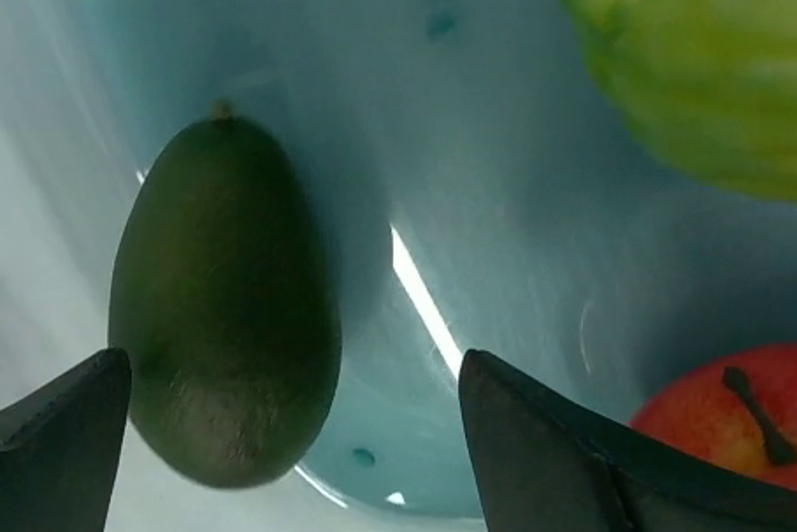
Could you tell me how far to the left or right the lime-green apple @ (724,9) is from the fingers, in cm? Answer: 5.1cm to the right
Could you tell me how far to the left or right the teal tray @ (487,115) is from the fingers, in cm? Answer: 4.6cm to the right
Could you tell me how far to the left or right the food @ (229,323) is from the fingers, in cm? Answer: 1.3cm to the left
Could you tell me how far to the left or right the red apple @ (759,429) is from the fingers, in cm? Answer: 9.0cm to the right
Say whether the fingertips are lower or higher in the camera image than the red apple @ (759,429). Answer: higher
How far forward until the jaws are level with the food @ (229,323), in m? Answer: ~0.006m
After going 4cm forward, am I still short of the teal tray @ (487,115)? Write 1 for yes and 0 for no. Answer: 1
